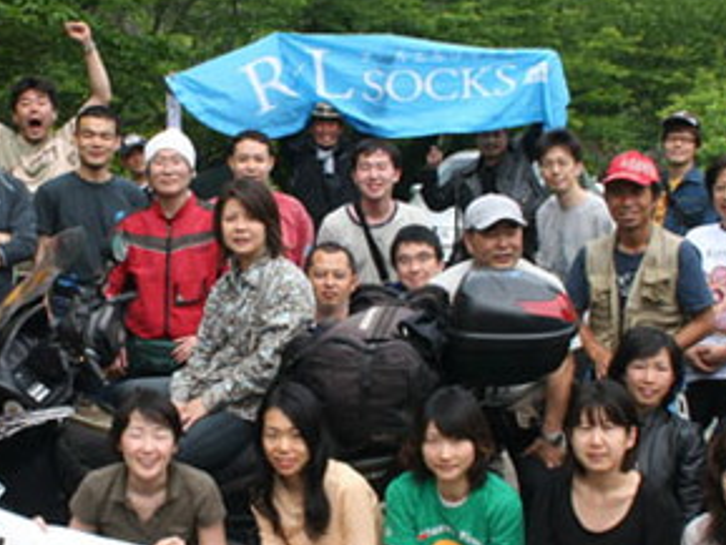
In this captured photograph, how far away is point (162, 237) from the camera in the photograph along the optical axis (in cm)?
481

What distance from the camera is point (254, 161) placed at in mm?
5920

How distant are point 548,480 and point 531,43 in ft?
55.5

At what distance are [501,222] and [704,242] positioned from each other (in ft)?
4.91

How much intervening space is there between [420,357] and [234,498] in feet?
2.80

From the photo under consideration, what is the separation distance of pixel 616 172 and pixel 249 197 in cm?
140

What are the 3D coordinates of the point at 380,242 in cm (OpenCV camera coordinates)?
(7, -13, 560)

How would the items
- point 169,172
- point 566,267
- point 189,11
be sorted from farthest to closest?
point 189,11
point 566,267
point 169,172

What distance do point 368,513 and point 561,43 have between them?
59.7ft

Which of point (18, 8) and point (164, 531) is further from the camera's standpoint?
point (18, 8)

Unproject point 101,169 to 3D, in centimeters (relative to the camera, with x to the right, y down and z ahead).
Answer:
(-119, -47, 577)

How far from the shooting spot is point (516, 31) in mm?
20214

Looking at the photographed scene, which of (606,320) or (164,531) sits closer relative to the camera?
(164,531)

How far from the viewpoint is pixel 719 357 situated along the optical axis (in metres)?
4.98

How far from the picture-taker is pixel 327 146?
7016 millimetres

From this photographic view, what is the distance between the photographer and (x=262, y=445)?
13.2 ft

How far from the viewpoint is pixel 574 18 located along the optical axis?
22040 mm

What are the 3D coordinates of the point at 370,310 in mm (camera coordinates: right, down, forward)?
(23, 125, 4266)

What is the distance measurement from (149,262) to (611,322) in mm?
1764

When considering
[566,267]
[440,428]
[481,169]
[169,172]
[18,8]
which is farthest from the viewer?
[18,8]

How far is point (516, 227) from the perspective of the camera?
4465 mm

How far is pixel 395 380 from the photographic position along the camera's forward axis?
4092 millimetres
